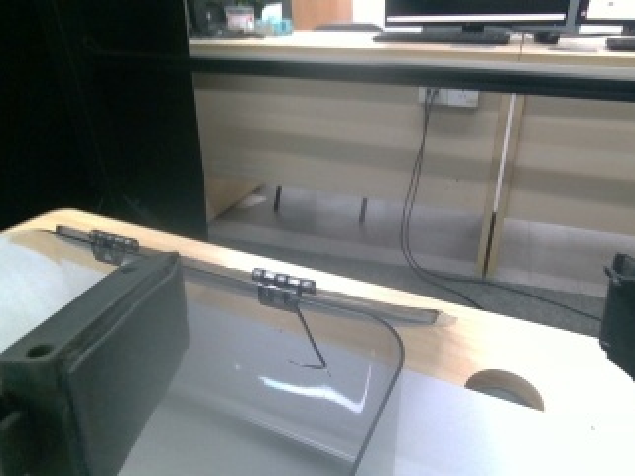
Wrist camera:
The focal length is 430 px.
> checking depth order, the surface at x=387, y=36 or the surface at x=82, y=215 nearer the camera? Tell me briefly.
That would be the surface at x=82, y=215.
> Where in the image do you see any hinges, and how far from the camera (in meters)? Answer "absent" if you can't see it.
x=282, y=284, 0.196m
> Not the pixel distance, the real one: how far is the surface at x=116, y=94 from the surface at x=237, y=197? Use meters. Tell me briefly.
Just about 0.854m.
